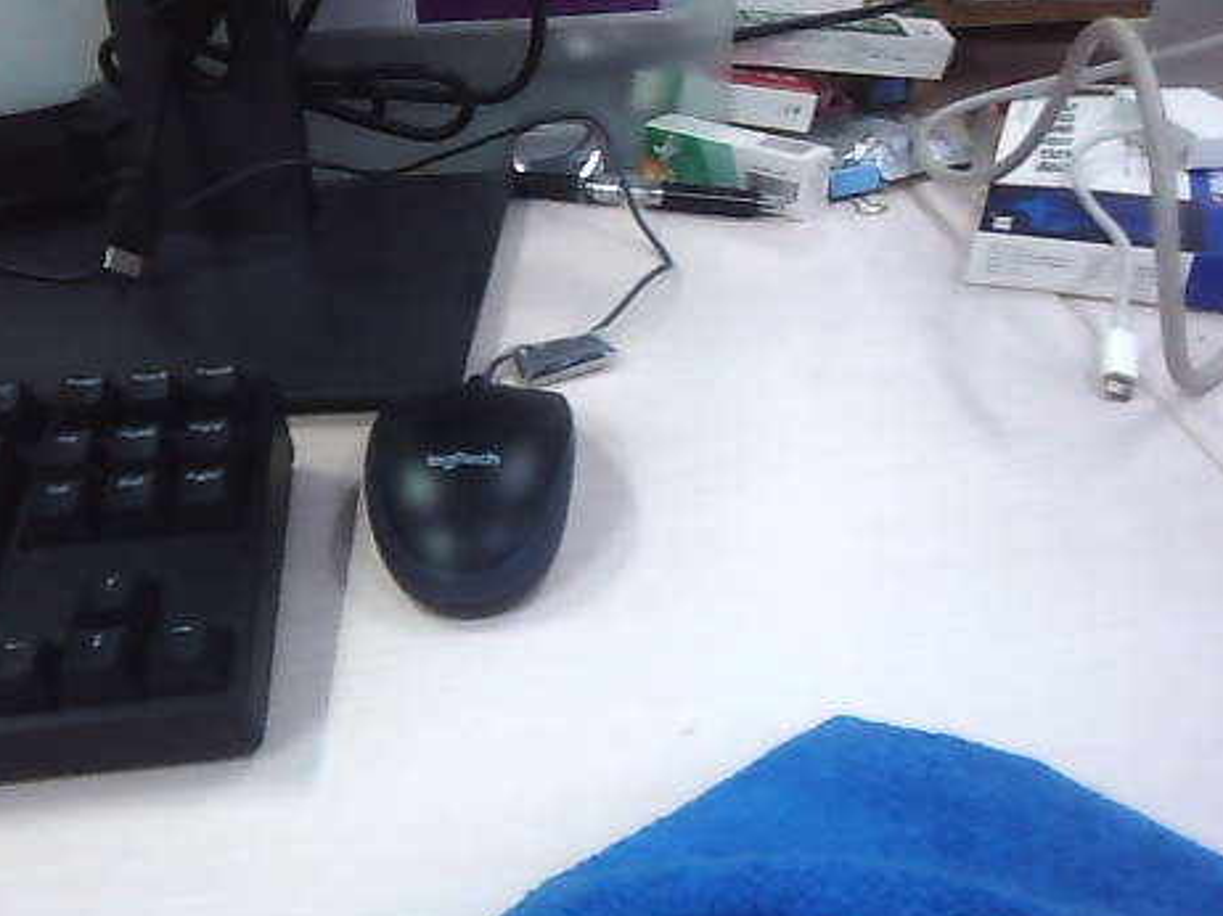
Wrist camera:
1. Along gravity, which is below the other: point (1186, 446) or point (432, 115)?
Point (1186, 446)
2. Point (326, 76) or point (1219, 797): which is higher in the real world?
Point (326, 76)
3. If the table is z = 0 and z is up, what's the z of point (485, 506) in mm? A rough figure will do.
30 mm
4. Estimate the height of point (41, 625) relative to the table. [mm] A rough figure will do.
27 mm
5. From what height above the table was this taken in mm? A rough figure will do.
211 mm
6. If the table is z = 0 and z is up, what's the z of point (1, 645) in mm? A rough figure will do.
30 mm
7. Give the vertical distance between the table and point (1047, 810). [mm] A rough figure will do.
36 mm
